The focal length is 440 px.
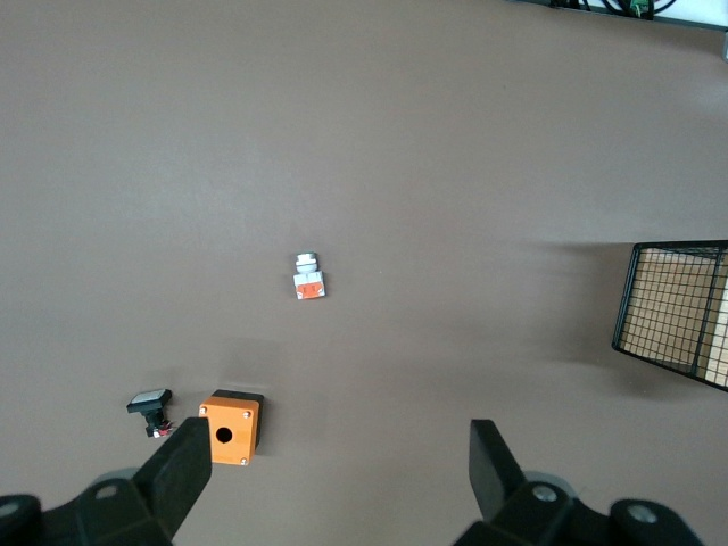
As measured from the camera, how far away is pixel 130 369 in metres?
0.63

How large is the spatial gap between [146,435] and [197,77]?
516 millimetres

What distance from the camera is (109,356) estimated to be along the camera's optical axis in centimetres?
63.1

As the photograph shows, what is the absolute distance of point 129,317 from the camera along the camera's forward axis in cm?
62.8

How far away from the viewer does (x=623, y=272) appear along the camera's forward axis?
0.64 metres

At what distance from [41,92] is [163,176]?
0.658ft

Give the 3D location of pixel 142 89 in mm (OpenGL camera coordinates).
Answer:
(-313, 262, -608)

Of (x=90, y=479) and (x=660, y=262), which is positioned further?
(x=90, y=479)

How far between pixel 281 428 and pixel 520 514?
1.943 ft

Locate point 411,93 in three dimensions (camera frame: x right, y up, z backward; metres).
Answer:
(0.061, 0.257, -0.614)

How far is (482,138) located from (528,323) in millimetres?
273

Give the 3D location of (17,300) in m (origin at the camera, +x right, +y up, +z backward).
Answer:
(-0.499, -0.033, -0.623)

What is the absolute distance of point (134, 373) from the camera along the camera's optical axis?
633 mm

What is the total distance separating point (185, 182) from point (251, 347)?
0.25 metres

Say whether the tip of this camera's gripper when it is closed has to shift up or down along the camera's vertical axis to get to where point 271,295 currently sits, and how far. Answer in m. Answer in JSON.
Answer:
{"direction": "up", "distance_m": 0.037}

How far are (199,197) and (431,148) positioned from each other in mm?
334

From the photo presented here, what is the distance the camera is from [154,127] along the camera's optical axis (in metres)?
0.61

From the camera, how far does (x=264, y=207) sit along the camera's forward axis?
62.1 centimetres

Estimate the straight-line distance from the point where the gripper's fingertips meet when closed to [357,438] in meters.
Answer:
0.51

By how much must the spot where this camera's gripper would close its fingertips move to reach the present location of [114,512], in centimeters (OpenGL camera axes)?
(-4.6, 1.0, 6.8)

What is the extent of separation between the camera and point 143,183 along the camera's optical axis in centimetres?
61.6

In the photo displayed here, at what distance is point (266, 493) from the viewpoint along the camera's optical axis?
0.65m

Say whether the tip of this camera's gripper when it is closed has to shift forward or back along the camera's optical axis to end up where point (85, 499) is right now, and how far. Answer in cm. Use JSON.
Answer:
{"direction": "back", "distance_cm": 6.2}
